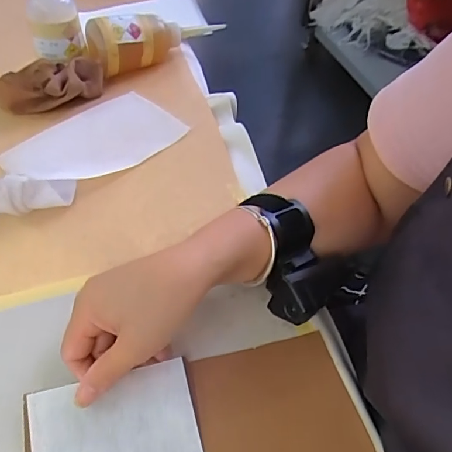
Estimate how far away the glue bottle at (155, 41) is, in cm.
54.3
